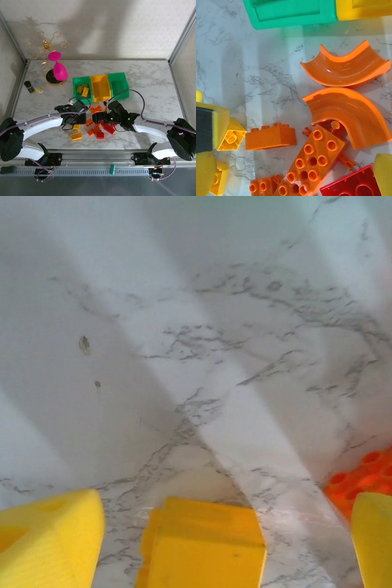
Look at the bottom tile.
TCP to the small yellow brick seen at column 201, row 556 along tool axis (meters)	0.005
